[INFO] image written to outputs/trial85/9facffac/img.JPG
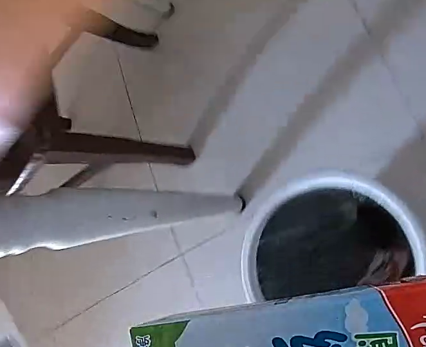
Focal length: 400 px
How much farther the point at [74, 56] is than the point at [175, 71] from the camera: 10 in.
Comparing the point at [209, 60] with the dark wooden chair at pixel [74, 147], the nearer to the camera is the dark wooden chair at pixel [74, 147].
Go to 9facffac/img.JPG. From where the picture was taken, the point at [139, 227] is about 22 in away.
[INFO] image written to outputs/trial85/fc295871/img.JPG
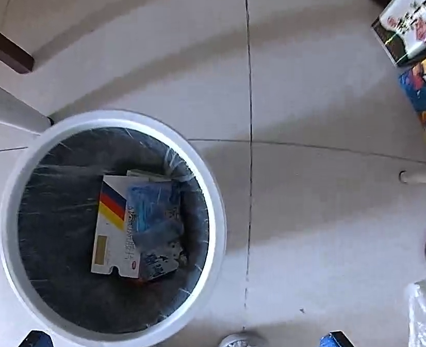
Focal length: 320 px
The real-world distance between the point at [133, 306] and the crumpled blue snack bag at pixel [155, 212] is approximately 5 in.
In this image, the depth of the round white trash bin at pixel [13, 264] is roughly 11 in.
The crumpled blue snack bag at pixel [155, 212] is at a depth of 17 in.
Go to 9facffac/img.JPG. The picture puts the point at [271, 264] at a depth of 22 in.
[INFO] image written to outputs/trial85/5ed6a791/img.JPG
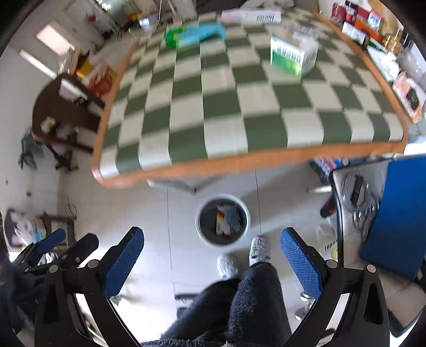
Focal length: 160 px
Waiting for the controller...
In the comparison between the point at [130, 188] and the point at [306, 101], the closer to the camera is the point at [306, 101].
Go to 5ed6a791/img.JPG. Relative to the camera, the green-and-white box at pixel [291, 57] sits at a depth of 9 in.
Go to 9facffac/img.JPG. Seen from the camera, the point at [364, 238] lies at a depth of 24 in.
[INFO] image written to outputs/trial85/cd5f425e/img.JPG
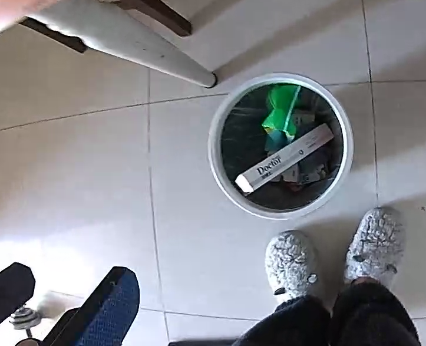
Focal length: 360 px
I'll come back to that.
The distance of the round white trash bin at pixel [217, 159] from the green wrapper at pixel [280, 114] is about 5 in.
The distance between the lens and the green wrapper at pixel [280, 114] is 23 in.
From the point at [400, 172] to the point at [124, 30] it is 26 in.
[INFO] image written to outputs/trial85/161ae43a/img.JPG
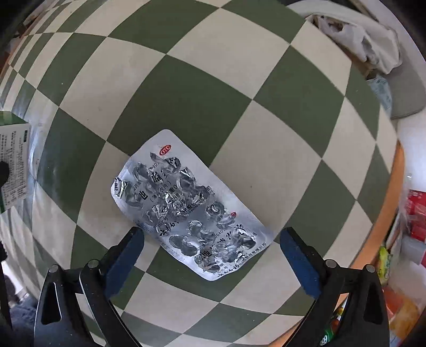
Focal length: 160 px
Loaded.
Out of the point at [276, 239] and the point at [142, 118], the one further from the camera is the point at [276, 239].
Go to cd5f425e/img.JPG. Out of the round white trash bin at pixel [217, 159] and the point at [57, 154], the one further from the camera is the point at [57, 154].
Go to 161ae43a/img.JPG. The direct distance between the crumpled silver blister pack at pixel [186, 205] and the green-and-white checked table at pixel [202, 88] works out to 3 in.
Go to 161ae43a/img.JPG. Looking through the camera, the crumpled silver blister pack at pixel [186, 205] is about 4 in away.
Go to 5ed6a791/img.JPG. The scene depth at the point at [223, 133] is 11 in.
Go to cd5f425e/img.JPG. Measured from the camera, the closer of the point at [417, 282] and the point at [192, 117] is the point at [417, 282].
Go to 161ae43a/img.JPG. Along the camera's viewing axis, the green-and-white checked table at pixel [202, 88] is 4 in out.
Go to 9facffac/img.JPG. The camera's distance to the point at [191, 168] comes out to 36 in.
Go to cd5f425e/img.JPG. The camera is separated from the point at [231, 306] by 36 in.
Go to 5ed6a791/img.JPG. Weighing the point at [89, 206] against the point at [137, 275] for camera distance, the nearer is the point at [137, 275].
